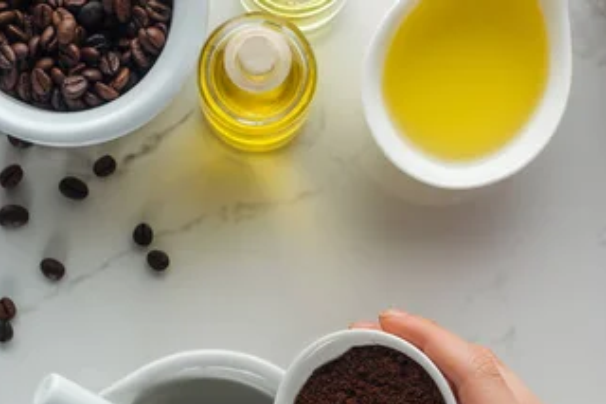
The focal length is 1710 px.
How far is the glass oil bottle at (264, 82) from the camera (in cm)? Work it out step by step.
Opposite edges: (256, 12), (256, 153)
Real span ≈ 5.7 cm
Span in pixels = 153 − 12 = 141 px
Distance from the camera = focal length × real span / span in pixels = 1710 × 5.7 / 141 = 69.1 cm
